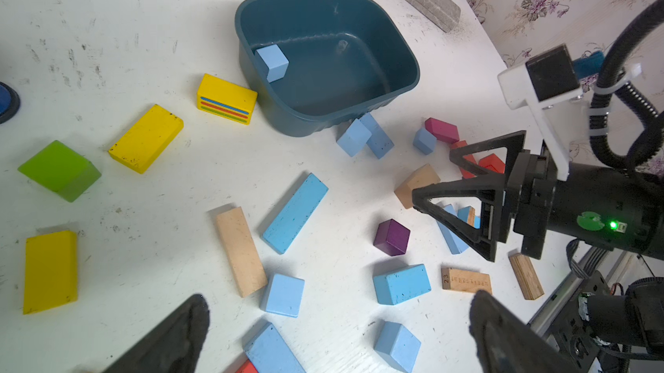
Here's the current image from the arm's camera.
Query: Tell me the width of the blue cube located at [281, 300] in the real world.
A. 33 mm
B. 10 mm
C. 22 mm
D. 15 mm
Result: A. 33 mm
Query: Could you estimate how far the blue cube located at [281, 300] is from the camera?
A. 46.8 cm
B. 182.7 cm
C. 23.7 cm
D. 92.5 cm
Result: C. 23.7 cm
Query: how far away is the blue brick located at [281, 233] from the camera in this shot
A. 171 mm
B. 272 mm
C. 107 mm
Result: B. 272 mm
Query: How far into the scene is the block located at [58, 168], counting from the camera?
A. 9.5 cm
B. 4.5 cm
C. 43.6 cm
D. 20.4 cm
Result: D. 20.4 cm
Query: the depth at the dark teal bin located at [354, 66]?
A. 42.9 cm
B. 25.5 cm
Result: A. 42.9 cm
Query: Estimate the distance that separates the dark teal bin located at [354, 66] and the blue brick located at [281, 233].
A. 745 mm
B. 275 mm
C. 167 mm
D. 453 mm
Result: B. 275 mm
